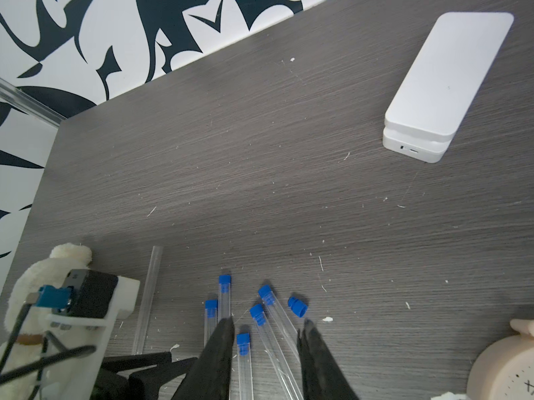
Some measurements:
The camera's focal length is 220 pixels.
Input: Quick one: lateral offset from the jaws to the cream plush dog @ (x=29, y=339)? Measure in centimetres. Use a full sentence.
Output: Laterally, the cream plush dog @ (x=29, y=339) lies away from the gripper tips by 32.4 cm to the left.
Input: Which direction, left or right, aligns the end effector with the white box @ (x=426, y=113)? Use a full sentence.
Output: In this image, the white box @ (x=426, y=113) sits on the gripper's right.
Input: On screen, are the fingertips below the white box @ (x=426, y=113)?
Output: Yes.
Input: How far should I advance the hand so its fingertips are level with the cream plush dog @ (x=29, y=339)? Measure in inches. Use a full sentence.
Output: Looking down the gripper's axis, the fingertips are behind the cream plush dog @ (x=29, y=339) by 4.9 in.
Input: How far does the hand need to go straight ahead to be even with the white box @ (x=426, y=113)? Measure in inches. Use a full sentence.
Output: To be level with the white box @ (x=426, y=113), the gripper must still advance 7.0 in.
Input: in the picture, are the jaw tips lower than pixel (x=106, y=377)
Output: No.
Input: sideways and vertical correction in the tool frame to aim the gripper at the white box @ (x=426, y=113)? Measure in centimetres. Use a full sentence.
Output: In gripper coordinates, pointing the fingers straight at the white box @ (x=426, y=113) calls for a shift of 15.1 cm to the right and 6.2 cm up.
